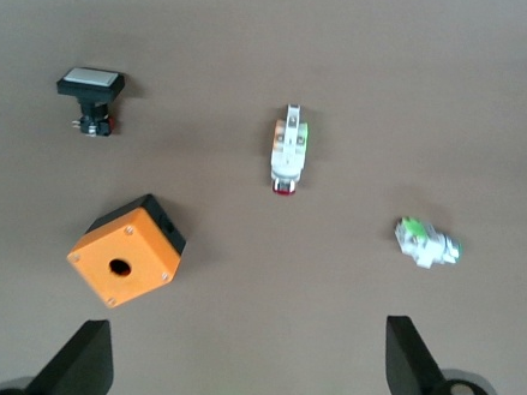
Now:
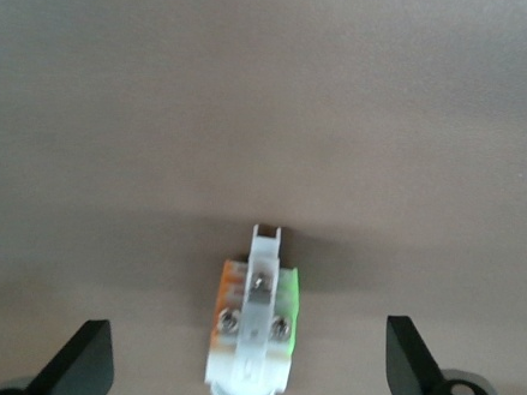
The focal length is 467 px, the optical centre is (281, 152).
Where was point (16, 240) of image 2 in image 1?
[187, 115]
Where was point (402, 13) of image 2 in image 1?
[344, 14]
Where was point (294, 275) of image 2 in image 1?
[306, 125]
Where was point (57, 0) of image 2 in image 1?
[212, 13]
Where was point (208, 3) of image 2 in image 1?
[269, 12]
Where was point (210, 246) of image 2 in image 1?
[270, 115]
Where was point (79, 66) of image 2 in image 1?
[219, 39]
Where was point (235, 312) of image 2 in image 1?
[282, 134]
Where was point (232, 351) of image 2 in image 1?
[281, 149]
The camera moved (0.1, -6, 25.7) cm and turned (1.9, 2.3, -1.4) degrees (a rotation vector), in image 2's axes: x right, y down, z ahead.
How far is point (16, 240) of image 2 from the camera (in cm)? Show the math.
Match in image 1: (187, 115)
Lens distortion: small
Corrected for the turn = (187, 115) rotated by (-1.9, -2.3, 1.4) degrees = (168, 128)
Disparity in x = 168 - 16 = 152 px
Pixels from centre = 168 - 281 = -113 px
Depth = (focal length × move right - pixels from centre × move ahead) / disparity = (467 × 0.1 - (-113) × 25.7) / 152 = (46.7 - (-2904.1)) / 152 = 2950.8 / 152 = 19.4 cm
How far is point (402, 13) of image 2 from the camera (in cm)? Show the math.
Match in image 1: (344, 14)
Lens distortion: small
Corrected for the turn = (344, 14) rotated by (-1.9, -2.3, 1.4) degrees = (328, 33)
Disparity in x = 328 - 402 = -74 px
Pixels from centre = 328 - 281 = 47 px
Depth = (focal length × move right - pixels from centre × move ahead) / disparity = (467 × 0.1 - 47 × 25.7) / (-74) = (46.7 - 1207.9) / (-74) = -1161.2 / (-74) = 15.7 cm
